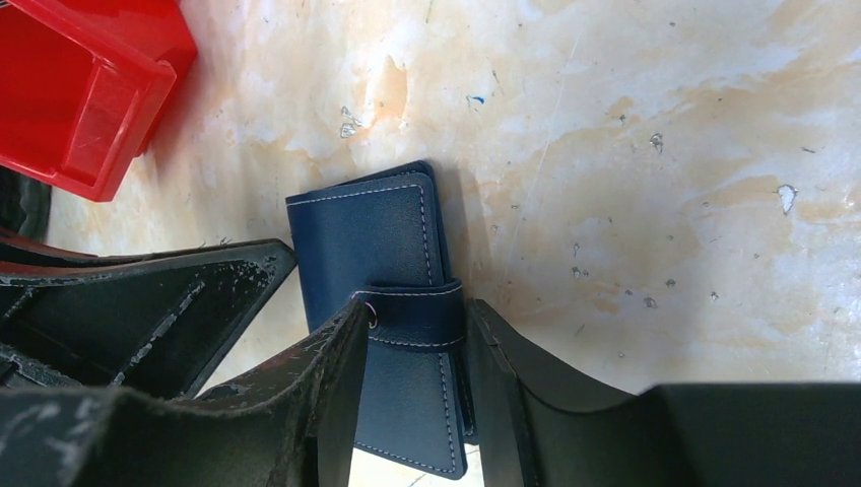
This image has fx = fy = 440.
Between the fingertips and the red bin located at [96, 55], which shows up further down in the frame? In the frame, the fingertips appear further down.
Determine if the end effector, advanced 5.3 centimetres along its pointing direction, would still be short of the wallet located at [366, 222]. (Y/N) N
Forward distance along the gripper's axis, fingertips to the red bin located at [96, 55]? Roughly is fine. Roughly 0.10 metres ahead of the tips.
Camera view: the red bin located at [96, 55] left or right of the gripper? Left for the red bin located at [96, 55].
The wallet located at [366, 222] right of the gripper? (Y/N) N
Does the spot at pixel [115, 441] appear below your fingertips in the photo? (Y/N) Y.
